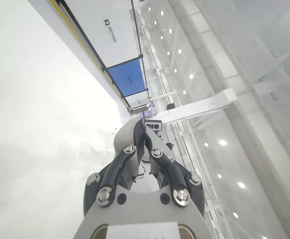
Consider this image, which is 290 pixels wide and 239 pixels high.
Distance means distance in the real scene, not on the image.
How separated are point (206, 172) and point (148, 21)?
8.892m

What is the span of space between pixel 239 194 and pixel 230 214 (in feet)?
4.431

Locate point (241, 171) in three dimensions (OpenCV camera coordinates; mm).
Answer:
(3296, 1532, 3377)

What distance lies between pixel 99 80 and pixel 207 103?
3.249 meters

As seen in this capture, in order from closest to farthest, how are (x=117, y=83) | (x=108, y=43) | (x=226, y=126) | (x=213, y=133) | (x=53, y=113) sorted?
(x=53, y=113)
(x=108, y=43)
(x=117, y=83)
(x=226, y=126)
(x=213, y=133)

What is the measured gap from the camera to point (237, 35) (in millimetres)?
2696

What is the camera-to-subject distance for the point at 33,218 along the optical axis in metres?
0.146

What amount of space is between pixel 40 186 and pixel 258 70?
13.602ft

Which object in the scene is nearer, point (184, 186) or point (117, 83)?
point (184, 186)

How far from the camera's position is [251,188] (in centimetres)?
310.1

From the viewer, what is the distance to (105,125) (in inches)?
19.95

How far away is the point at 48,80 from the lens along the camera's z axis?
0.251 metres

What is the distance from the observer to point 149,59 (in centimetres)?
591.8

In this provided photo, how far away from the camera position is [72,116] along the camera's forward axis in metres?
0.301

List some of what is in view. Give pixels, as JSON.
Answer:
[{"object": "zip tie", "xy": [142, 114]}]

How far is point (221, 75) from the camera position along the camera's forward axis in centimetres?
321.4

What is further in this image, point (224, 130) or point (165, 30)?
point (165, 30)

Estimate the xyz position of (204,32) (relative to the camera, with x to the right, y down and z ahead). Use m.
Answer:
(2.117, -3.255, 3.486)
